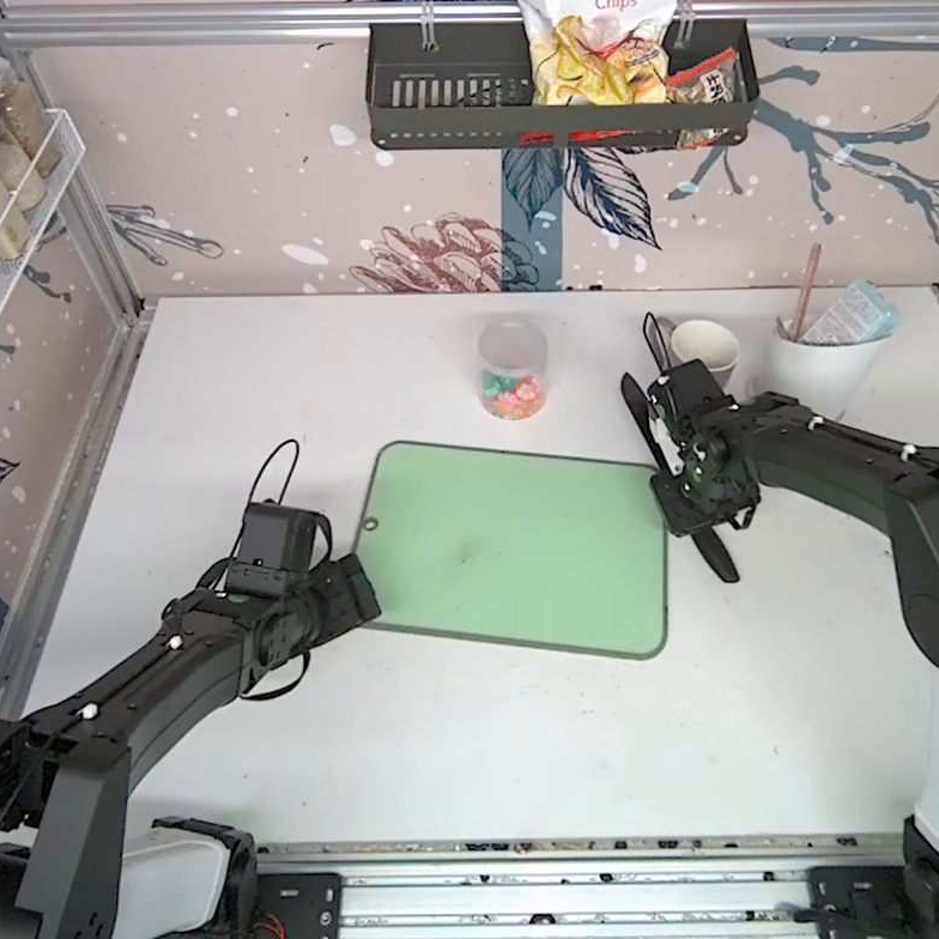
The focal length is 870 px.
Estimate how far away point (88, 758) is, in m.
0.44
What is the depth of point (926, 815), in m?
0.65
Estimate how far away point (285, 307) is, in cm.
122.7
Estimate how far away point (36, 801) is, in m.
0.46
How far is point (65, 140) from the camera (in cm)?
92.3
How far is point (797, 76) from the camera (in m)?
1.05
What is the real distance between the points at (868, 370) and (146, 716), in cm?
83.5
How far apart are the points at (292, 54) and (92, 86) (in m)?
0.24
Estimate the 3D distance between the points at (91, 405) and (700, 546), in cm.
81.4
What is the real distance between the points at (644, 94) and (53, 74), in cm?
67.4
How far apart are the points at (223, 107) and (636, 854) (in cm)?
93.1
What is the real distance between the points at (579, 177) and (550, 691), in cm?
64.7
